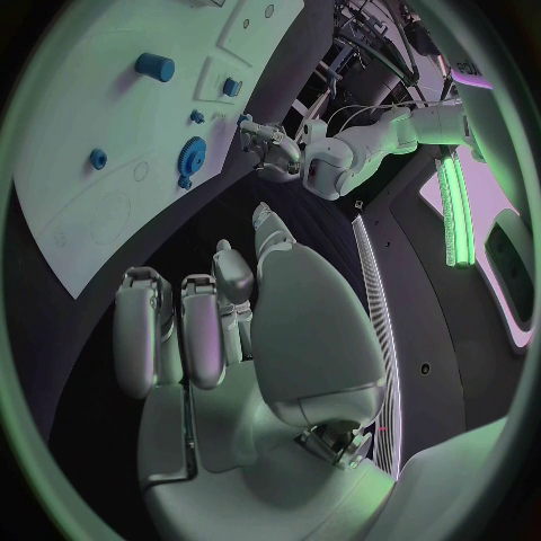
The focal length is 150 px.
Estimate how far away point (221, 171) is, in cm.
40.8
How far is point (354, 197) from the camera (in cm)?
249.1
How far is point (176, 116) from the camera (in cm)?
14.2
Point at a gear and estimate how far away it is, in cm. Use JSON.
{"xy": [193, 150], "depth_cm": 20.8}
